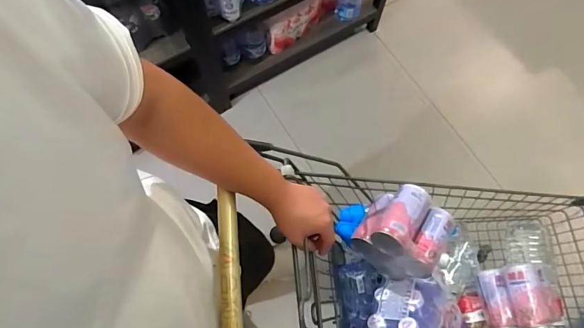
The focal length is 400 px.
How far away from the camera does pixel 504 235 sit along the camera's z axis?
3.501 feet

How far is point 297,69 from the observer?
1765mm

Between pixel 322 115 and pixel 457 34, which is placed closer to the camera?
pixel 322 115

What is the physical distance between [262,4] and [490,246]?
1.014 m

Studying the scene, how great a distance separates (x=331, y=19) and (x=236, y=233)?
1403 millimetres

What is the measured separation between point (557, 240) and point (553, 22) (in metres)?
1.464

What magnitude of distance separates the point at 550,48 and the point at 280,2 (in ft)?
5.021

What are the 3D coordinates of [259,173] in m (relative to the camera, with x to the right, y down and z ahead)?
(-0.046, 0.014, 0.546)

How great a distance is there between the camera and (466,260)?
3.096 ft

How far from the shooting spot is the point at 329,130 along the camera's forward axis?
1804 millimetres

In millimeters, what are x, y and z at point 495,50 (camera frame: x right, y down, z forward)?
(1056, -591, 2068)

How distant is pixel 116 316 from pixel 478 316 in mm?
873

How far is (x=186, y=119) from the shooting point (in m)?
0.462

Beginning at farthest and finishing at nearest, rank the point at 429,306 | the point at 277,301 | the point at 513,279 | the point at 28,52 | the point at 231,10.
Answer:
the point at 277,301 > the point at 231,10 > the point at 513,279 > the point at 429,306 > the point at 28,52

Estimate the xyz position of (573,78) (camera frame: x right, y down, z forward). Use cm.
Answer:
(143.5, -43.4, 202.7)

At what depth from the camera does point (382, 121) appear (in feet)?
5.821

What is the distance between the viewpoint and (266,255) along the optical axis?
88.4 centimetres

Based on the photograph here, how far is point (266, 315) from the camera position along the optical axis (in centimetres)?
145.8

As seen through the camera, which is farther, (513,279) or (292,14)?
(292,14)

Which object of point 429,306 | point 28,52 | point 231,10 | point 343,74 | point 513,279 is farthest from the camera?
point 343,74

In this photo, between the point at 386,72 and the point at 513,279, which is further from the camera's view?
the point at 386,72

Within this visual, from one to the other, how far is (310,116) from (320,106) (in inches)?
2.47

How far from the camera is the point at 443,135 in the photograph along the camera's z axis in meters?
1.702
